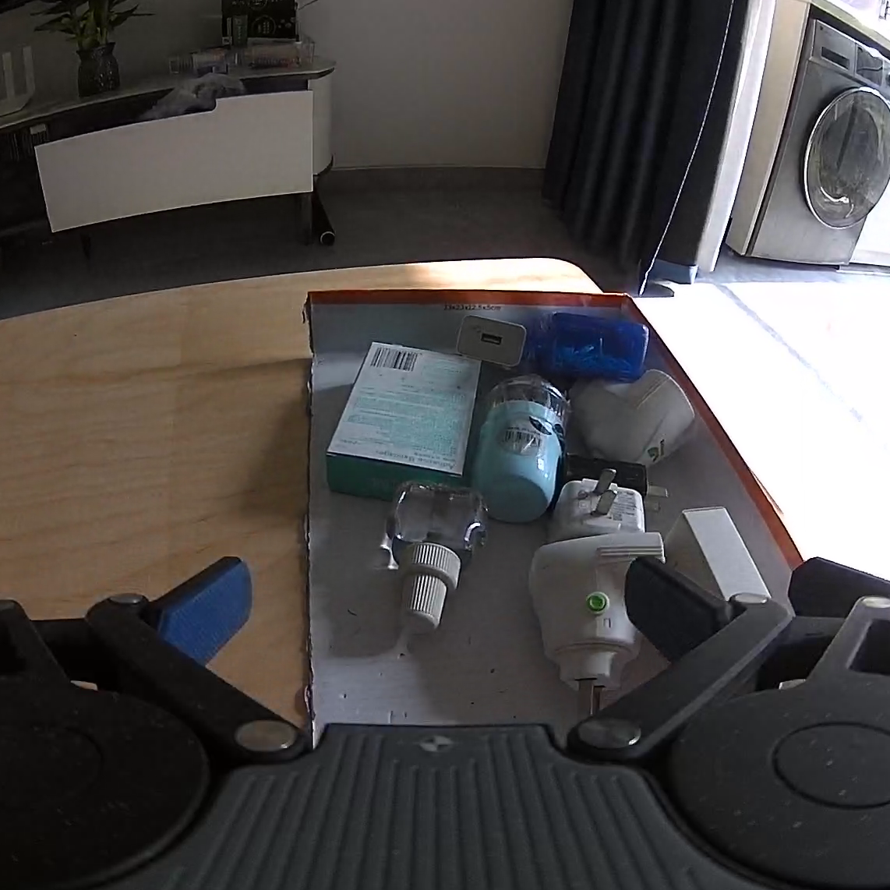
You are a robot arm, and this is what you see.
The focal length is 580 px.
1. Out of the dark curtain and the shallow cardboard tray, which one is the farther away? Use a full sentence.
Of the dark curtain and the shallow cardboard tray, the one with the larger depth is the dark curtain.
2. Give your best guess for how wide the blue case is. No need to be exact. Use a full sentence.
Measured across, the blue case comes to 4 centimeters.
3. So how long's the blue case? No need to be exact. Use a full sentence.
Taking its longest dimension, the blue case measures about 7 centimeters.
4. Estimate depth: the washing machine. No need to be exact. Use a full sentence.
The camera sees the washing machine at a depth of 134 centimeters.
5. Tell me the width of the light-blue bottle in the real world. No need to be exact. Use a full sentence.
To grasp the light-blue bottle, the gripper must open about 4 centimeters.
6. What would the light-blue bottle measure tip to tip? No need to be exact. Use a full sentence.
In the real world, the longest dimension of the light-blue bottle is about 8 centimeters.
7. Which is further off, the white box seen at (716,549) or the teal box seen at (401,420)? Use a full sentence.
Of the white box seen at (716,549) and the teal box seen at (401,420), the one sitting further away is the teal box.
